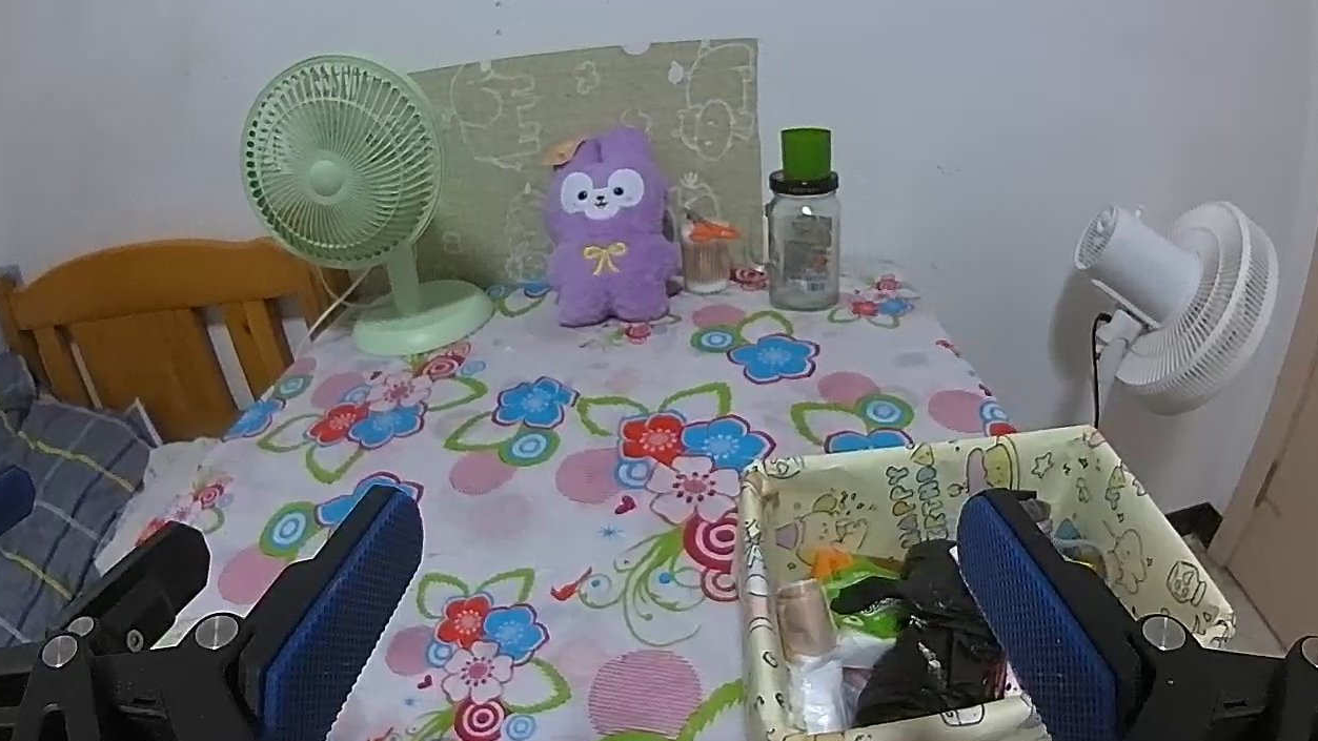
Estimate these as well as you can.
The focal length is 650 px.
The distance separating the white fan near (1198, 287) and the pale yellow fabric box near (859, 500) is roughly 629 millimeters.
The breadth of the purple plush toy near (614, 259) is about 127 millimeters.
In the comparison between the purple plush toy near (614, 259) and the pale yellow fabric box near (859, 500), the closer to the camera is the pale yellow fabric box.
